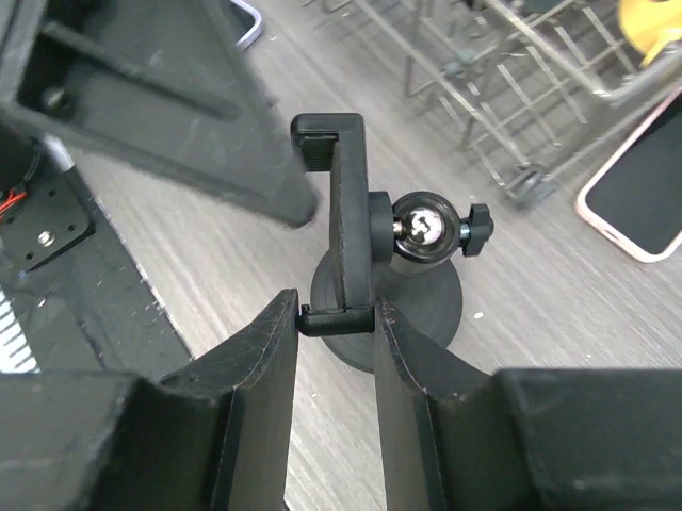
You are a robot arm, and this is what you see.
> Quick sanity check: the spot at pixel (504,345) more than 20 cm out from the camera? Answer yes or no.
yes
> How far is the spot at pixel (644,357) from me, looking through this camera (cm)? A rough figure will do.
Roughly 29 cm.
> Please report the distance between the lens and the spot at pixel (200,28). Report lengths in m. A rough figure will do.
The depth is 0.11 m.
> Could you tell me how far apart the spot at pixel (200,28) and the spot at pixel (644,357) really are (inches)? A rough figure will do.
About 13 in, straight-line.
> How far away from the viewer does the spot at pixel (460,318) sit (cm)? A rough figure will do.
30 cm, roughly.
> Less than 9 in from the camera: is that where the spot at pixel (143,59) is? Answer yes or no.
yes
